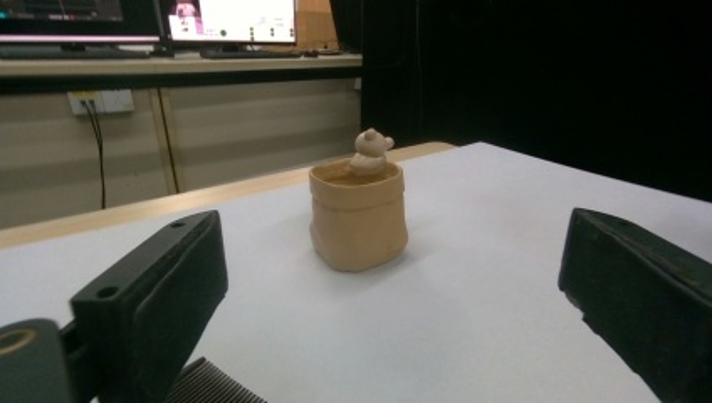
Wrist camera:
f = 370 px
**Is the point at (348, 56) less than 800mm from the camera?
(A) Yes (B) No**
B

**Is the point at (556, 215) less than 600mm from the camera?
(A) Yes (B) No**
A

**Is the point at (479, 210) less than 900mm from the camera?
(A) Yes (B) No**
A

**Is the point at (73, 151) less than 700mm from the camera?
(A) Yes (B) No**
B

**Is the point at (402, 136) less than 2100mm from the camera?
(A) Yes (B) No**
A

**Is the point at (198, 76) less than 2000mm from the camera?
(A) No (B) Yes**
B

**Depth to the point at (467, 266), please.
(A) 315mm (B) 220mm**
A

